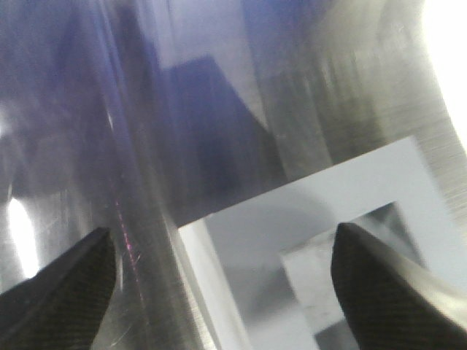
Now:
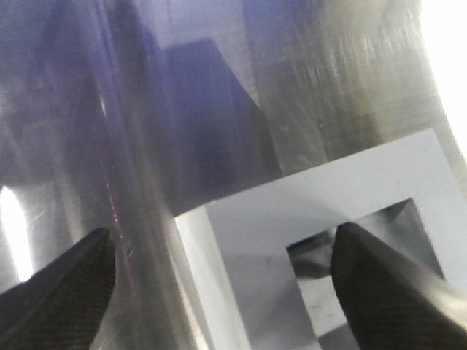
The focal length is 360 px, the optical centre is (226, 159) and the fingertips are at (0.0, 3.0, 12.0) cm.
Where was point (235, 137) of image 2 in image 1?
[236, 145]
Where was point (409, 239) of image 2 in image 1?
[395, 236]
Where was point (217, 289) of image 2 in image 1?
[220, 292]
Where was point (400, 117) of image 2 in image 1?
[393, 123]
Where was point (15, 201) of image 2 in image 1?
[33, 208]
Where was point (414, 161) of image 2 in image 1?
[398, 164]
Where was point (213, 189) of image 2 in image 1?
[216, 195]
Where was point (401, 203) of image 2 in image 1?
[385, 206]
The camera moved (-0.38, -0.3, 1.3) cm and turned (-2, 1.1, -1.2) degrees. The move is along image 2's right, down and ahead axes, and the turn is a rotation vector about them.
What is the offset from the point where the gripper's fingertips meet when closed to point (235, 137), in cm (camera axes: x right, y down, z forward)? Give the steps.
Match in image 1: (236, 145)
Lens distortion: small
Without the rotation = (236, 145) rotated by (2, -1.1, 1.2) degrees = (230, 133)
Shift in x = 230 - 235 = -5 px, too small to triangulate
Depth ≈ 20.6 cm
Right of the camera = (x - centre x) × depth / focal length = (235 - 226) × 20.6 / 360 = 0.5 cm
Down from the camera = (y - centre y) × depth / focal length = (137 - 159) × 20.6 / 360 = -1.3 cm
Offset = (right, down, depth) - fingertips = (0.5, -1.3, 20.6) - (0.0, 3.0, 12.0) = (0.5, -4.3, 8.6) cm
Would closing now pinch that exact spot? no
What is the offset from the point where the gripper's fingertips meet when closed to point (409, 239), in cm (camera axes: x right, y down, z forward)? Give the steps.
Match in image 1: (395, 236)
Lens distortion: small
Without the rotation = (395, 236) rotated by (2, -1.1, 1.2) degrees = (384, 226)
Shift in x = 384 - 409 = -25 px
Pixels from centre = 384 - 226 = 158 px
Depth = (focal length × move right - pixels from centre × move ahead) / shift = (360 × (-0.38) - 158 × 1.3) / (-25) = (-136.8 - 205.4) / (-25) = -342.2 / (-25) = 13.7 cm
Right of the camera = (x - centre x) × depth / focal length = (409 - 226) × 13.7 / 360 = 7.0 cm
Down from the camera = (y - centre y) × depth / focal length = (239 - 159) × 13.7 / 360 = 3.0 cm
Offset = (right, down, depth) - fingertips = (7.0, 3.0, 13.7) - (0.0, 3.0, 12.0) = (7.0, 0.0, 1.7) cm
Would closing now pinch that exact spot? no
